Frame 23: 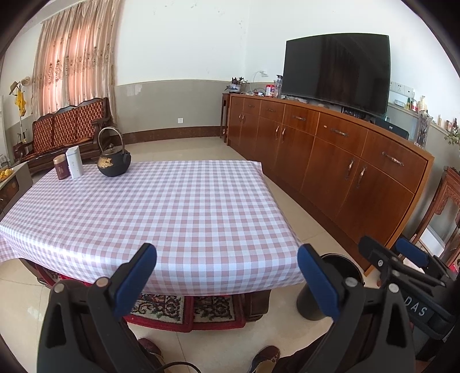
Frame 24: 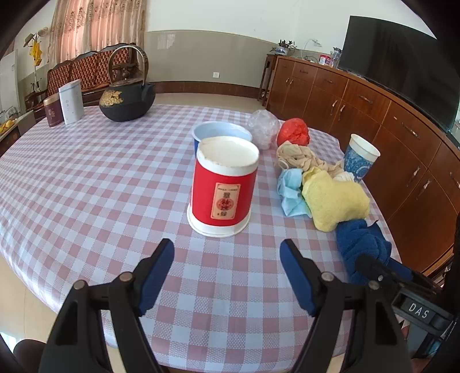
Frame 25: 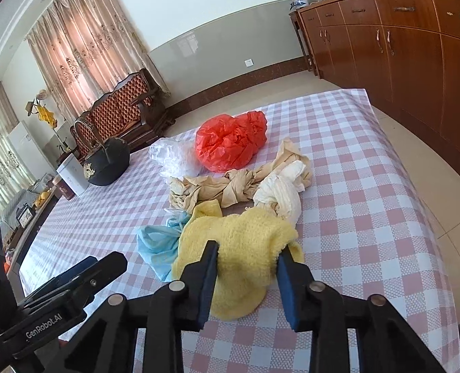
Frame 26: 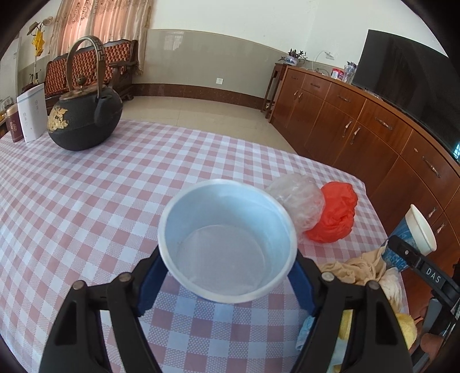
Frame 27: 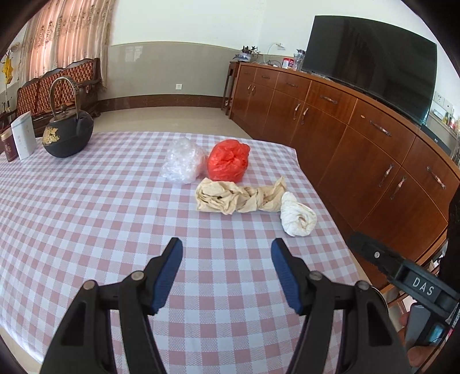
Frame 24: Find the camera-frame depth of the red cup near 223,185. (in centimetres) 13.6
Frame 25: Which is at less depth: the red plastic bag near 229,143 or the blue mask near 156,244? blue mask
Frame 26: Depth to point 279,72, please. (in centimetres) 164.7
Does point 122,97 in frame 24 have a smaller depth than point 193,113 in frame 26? yes
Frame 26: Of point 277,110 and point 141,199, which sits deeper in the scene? point 277,110
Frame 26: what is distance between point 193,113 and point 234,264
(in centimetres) 188.3
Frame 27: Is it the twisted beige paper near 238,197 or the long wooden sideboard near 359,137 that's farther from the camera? long wooden sideboard
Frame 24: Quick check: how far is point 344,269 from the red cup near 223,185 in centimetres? 17.0
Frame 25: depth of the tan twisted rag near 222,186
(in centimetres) 20.0
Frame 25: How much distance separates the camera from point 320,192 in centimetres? 18.1
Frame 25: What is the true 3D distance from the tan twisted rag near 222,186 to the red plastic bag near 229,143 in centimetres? 6.5
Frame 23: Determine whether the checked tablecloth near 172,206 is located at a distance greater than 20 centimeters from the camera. yes
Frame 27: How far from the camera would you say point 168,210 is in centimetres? 23.2
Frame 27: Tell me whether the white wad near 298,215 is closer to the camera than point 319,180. yes
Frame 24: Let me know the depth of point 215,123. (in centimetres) 25.6
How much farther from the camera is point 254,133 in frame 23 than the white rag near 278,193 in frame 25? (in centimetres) 163.6
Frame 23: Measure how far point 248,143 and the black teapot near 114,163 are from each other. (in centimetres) 161.4
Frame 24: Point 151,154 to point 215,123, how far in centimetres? 11.4
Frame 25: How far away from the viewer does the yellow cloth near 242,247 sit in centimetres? 11.2
